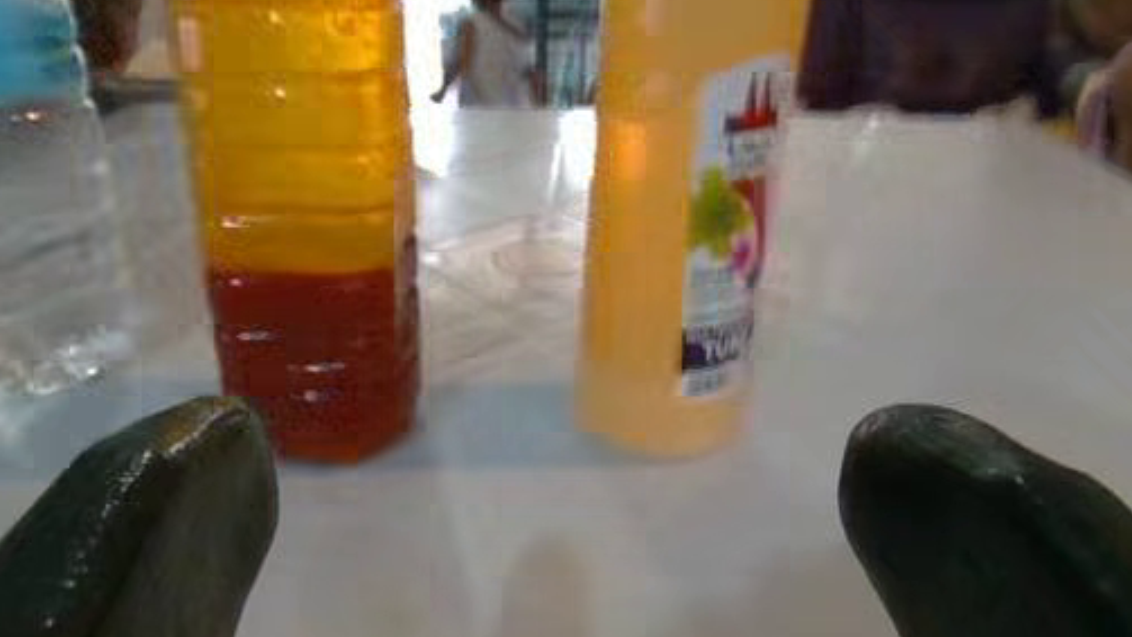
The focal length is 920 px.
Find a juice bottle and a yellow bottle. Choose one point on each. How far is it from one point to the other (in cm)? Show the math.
Juice bottle: pixel (295, 151), depth ≈ 23.6 cm
Yellow bottle: pixel (694, 151), depth ≈ 24.1 cm
Difference in the image plane ≈ 10.3 cm
Depth difference = 24.1 − 23.6 = 0.5 cm
Straight-line distance = √(difference in the image plane² + depth difference²) = √(10.3² + 0.5²) = 10.3 cm
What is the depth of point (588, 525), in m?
0.241
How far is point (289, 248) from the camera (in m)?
0.247
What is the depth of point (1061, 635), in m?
0.068
